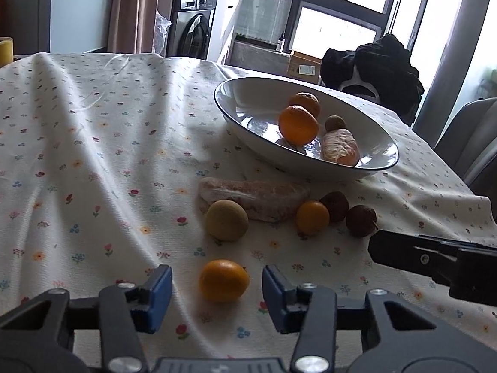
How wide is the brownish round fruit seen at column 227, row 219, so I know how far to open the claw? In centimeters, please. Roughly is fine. About 3cm across.
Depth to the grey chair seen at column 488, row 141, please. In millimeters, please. The camera is 827mm from the grey chair seen at column 488, row 141.
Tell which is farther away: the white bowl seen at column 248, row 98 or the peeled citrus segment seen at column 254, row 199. Looks like the white bowl.
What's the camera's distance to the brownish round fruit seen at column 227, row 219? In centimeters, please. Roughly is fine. Roughly 20cm.
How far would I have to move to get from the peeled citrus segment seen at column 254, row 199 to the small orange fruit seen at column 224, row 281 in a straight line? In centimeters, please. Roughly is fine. About 7cm.
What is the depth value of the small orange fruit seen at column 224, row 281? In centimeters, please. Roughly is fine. Its depth is about 16cm.
